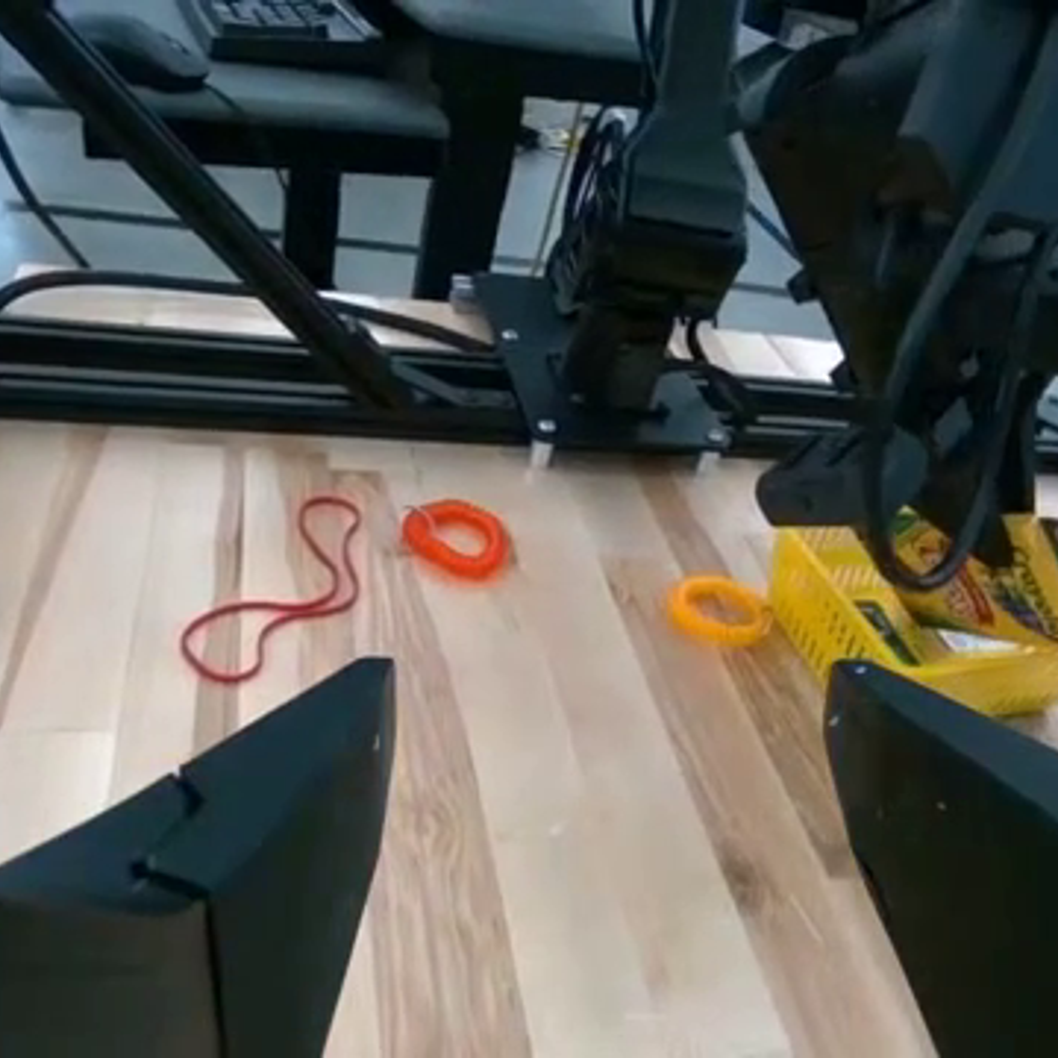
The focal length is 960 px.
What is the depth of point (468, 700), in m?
0.402
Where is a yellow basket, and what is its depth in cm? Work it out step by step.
Location: (830, 589)
Opposite edges: (774, 581), (1057, 704)
Size in the image = sqrt((1057 - 774)**2 + (704 - 581)**2) = 309 px
Real size ~ 14.7 cm
Distance = focal length * real size / size in the image = 960 * 14.7 / 309 = 45.7 cm
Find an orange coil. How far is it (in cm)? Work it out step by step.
Location: (451, 512)
Opposite edges: (407, 511), (507, 561)
Size in the image = sqrt((507 - 407)**2 + (561 - 511)**2) = 112 px
Real size ~ 5.8 cm
Distance = focal length * real size / size in the image = 960 * 5.8 / 112 = 49.7 cm
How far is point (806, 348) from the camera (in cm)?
76.1
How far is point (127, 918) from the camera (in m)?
0.050
